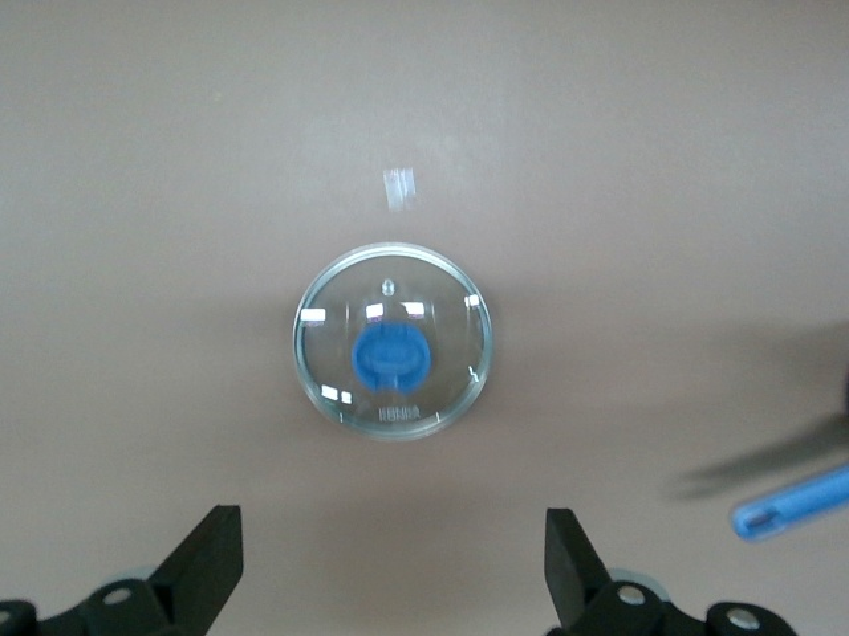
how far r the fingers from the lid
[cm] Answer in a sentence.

It measures 24.5 centimetres.

